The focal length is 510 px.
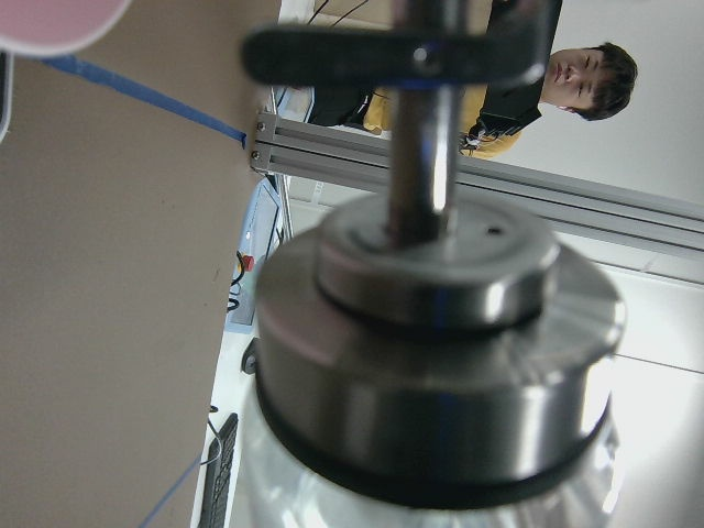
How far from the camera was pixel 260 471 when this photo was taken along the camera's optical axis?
0.193 meters

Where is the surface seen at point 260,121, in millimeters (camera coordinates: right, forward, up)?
(-106, 578, 160)

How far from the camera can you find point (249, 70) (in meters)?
0.120

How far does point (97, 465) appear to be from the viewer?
395 millimetres

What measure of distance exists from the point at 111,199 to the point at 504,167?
0.400 m

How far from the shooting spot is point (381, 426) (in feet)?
0.418

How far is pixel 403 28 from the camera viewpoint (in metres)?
0.125

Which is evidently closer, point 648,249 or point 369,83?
point 369,83

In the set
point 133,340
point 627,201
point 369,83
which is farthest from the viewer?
point 627,201

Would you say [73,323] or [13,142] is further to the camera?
[73,323]

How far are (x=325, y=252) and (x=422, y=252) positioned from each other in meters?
0.029

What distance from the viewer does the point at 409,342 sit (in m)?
0.137

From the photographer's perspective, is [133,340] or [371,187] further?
[371,187]

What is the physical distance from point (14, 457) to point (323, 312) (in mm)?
257

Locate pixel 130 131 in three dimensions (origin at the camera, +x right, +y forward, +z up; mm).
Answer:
(-149, 339, 87)

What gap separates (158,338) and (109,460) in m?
0.106

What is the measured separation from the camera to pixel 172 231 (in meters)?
0.436

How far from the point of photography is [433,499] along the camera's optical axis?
13.0cm

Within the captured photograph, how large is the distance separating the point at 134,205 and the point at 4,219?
0.399 ft

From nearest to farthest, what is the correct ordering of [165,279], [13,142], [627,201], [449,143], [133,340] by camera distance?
1. [449,143]
2. [13,142]
3. [133,340]
4. [165,279]
5. [627,201]

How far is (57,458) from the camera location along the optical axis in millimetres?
337

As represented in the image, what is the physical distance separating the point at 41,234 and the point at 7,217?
0.028 meters

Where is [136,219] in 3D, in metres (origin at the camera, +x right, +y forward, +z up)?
(-0.159, 0.373, 0.031)
